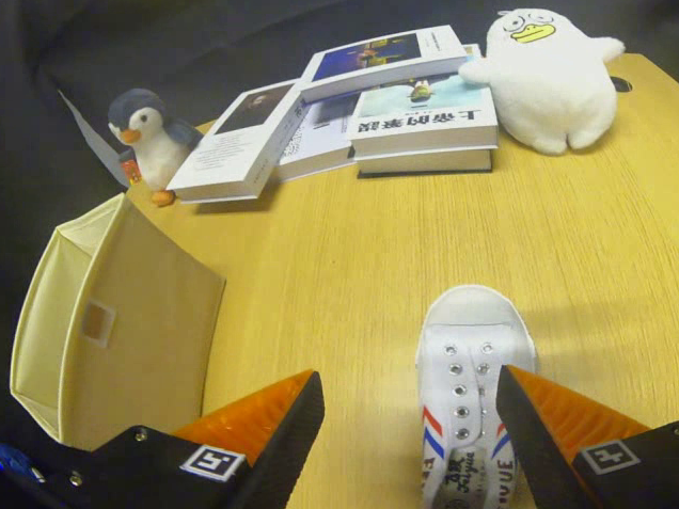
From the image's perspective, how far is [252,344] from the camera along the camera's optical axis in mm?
367

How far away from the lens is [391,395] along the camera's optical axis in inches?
11.03

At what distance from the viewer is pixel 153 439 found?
81 mm

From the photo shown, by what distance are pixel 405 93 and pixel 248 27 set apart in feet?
1.646

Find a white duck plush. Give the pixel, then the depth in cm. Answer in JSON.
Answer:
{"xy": [554, 78], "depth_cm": 26.8}

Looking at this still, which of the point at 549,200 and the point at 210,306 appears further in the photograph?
the point at 210,306

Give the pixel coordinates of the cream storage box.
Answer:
(115, 345)

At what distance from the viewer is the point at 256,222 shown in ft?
1.553

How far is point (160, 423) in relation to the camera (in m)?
0.274

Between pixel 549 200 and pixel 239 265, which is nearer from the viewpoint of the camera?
pixel 549 200

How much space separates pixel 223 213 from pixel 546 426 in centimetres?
51.1

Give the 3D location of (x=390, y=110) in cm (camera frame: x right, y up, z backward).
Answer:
(5.5, 19.9, -38.6)

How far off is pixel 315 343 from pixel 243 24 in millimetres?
757

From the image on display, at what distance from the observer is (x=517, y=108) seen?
0.322 m

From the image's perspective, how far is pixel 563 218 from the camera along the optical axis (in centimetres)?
29.4

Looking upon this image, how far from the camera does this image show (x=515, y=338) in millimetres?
219

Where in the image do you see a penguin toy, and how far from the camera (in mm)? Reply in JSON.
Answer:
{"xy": [147, 138], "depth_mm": 495}

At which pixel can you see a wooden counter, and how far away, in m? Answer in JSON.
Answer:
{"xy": [621, 249], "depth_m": 0.249}

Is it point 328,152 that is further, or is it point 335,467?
point 328,152

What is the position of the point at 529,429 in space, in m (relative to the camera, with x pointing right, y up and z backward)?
(0.061, -0.072, -0.094)

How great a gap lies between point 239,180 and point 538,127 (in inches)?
14.38
